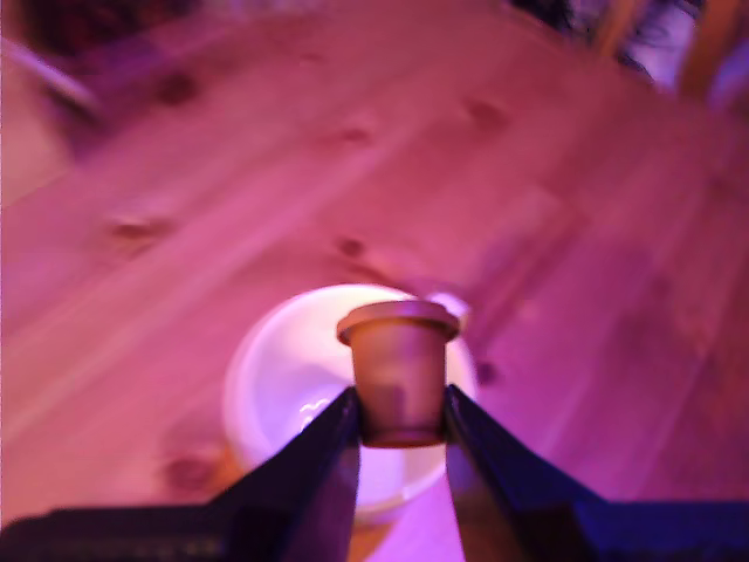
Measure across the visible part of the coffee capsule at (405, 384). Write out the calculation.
True size ≈ 3.3 cm
Opposite edges: (395, 301), (413, 447)
Apparent size = sqrt((413 - 395)^2 + (447 - 301)^2) = 147 px
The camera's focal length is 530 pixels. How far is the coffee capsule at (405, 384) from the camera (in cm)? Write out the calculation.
Distance from the camera = focal length * true size / apparent size = 530 * 3.3 / 147 = 11.9 cm
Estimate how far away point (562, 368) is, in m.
0.285
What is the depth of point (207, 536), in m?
0.055
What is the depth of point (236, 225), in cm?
32.1
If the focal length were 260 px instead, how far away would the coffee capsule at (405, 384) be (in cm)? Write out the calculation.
Distance from the camera = focal length * true size / apparent size = 260 * 3.3 / 147 = 5.8 cm
